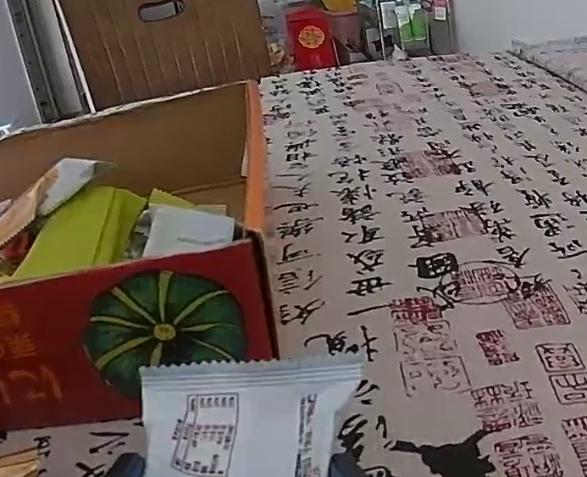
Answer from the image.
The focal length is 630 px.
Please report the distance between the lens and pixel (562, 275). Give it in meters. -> 0.280 m
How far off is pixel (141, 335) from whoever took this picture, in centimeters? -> 21.4 cm
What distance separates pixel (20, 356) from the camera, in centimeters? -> 21.5 cm
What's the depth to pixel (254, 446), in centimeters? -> 12.9 cm
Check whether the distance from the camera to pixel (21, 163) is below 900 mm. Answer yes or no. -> yes
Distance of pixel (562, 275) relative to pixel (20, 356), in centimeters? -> 23.9 cm
